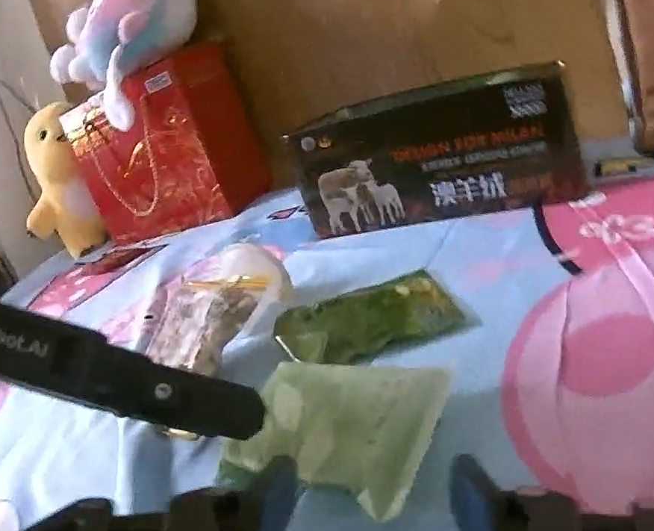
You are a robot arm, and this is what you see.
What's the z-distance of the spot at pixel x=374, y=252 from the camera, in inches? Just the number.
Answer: 14.3
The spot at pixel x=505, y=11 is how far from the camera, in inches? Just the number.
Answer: 19.3
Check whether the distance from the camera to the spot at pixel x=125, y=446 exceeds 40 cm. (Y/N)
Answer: N
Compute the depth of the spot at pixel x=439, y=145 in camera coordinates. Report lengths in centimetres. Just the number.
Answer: 35.7
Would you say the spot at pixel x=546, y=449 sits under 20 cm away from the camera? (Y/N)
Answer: Y
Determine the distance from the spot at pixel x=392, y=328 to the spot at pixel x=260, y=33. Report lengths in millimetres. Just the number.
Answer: 486
